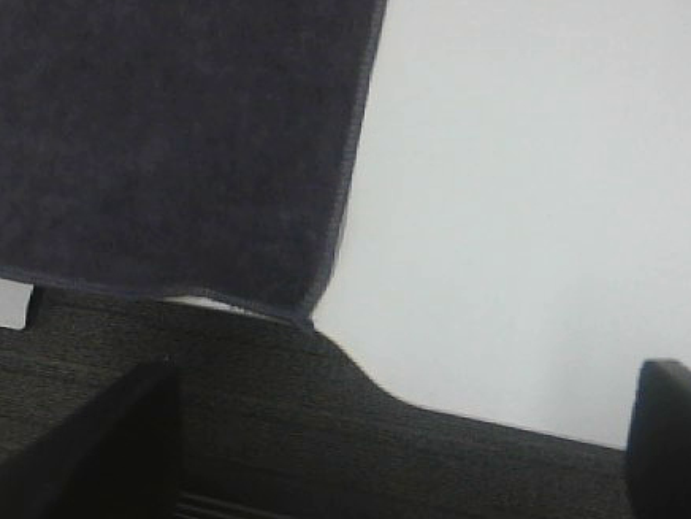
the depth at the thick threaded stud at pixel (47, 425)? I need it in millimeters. I can't tell, because I don't see any thick threaded stud.
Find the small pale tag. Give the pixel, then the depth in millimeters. (8, 303), 1188 mm
